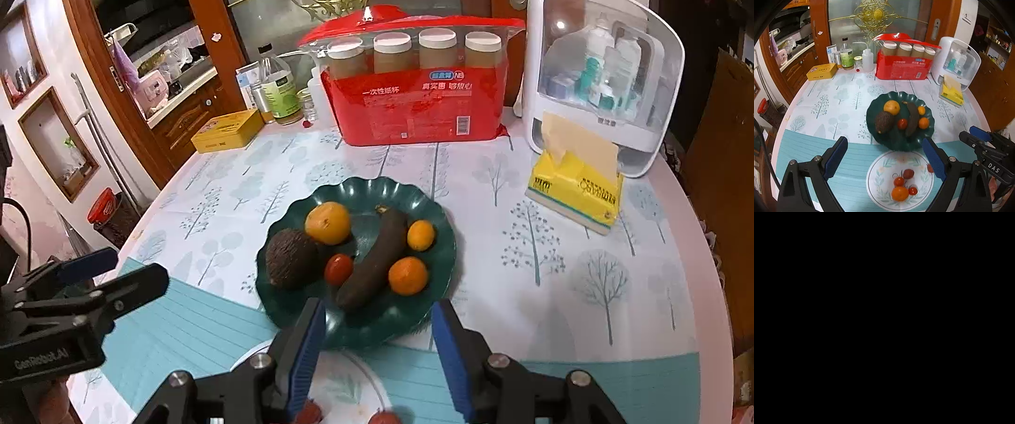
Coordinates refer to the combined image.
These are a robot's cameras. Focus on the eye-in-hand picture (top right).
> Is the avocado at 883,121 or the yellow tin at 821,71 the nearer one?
avocado
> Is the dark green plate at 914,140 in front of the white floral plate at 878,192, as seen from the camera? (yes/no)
No.
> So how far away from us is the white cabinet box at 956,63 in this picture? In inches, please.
16.7
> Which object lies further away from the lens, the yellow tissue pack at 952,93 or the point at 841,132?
yellow tissue pack at 952,93
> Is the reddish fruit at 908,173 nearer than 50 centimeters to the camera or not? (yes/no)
Yes.
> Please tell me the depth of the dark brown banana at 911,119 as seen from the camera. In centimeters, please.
31.9
